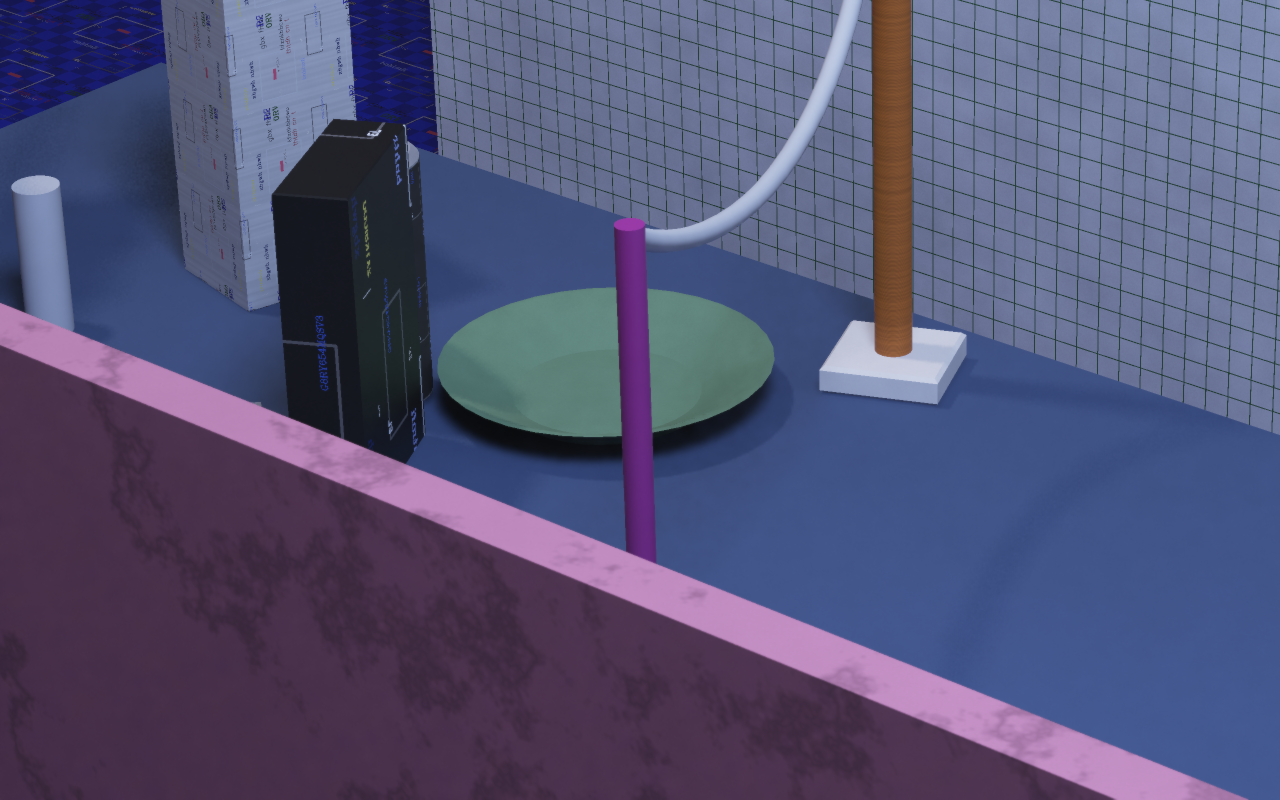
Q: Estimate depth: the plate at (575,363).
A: 2.08 metres
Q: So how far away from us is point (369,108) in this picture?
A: 4.74 metres
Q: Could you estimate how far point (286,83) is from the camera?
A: 2.11 metres
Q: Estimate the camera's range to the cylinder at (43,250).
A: 2.11 metres
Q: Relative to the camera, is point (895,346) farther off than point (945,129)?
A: No
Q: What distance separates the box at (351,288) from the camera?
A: 1.89 metres
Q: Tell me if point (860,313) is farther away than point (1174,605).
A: Yes
